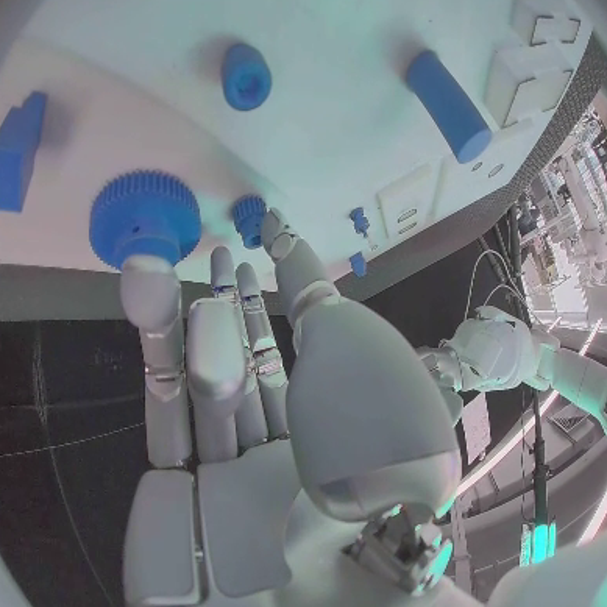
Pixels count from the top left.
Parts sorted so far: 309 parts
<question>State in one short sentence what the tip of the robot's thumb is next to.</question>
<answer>The thumb tip is next to the small blue toothed part.</answer>
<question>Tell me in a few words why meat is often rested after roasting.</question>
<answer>To keep its juices in</answer>
<question>Which has the larger depth value, the gear at (145,219) or the surface at (325,163)?</question>
<answer>surface at (325,163)</answer>
<question>which is deeper the surface at (256,206) or the surface at (367,194)</question>
<answer>surface at (367,194)</answer>
<question>Estimate depth: the surface at (465,228). [m] Number only.</question>
<answer>0.372</answer>
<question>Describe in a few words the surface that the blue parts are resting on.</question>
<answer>A white tabletop</answer>
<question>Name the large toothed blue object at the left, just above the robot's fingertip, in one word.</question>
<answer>Gear</answer>
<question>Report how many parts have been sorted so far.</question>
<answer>309 parts have been sorted so far.</answer>
